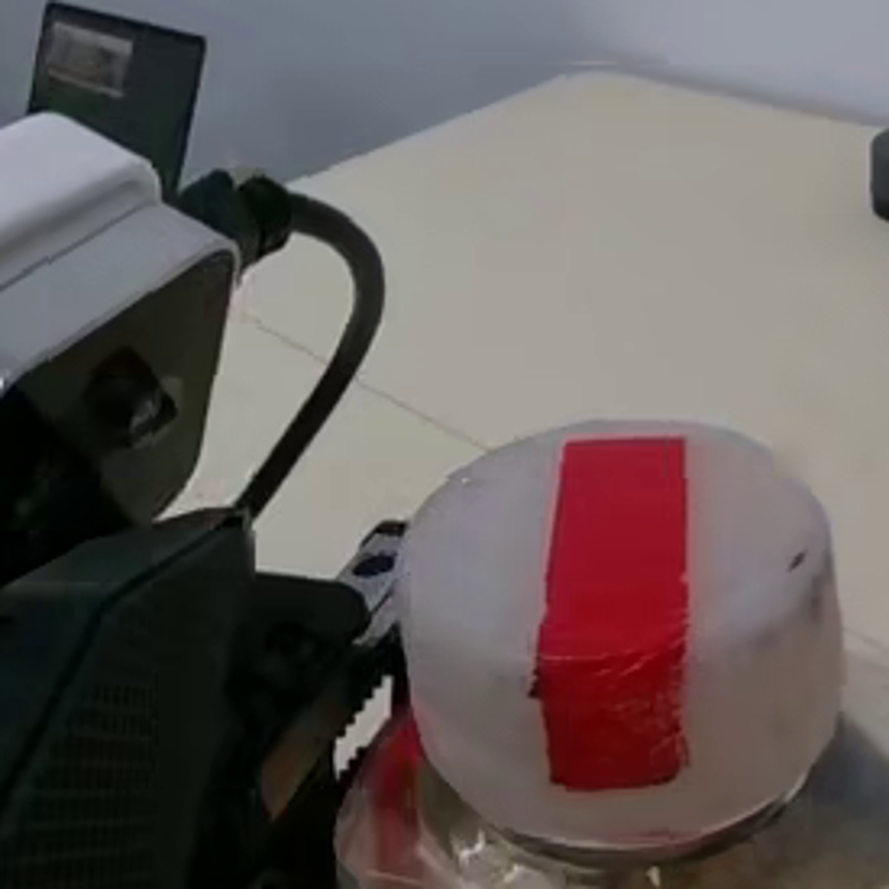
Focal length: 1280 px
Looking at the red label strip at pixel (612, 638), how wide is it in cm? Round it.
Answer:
1 centimetre
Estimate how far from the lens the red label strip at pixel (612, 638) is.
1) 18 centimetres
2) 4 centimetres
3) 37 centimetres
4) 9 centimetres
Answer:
4) 9 centimetres
